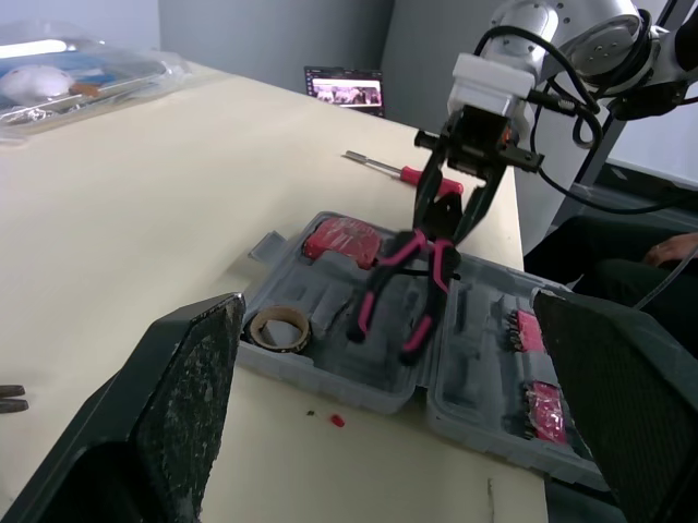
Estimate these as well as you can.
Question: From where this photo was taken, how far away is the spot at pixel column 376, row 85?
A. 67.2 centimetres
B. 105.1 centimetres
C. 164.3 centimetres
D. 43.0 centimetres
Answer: B

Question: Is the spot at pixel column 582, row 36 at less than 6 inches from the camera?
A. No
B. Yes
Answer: A

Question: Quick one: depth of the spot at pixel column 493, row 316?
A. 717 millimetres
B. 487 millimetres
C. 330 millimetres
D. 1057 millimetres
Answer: C

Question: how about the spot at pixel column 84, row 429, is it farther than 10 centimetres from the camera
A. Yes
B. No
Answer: B

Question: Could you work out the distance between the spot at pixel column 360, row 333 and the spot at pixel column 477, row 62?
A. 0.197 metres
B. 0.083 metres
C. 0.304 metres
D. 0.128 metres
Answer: A

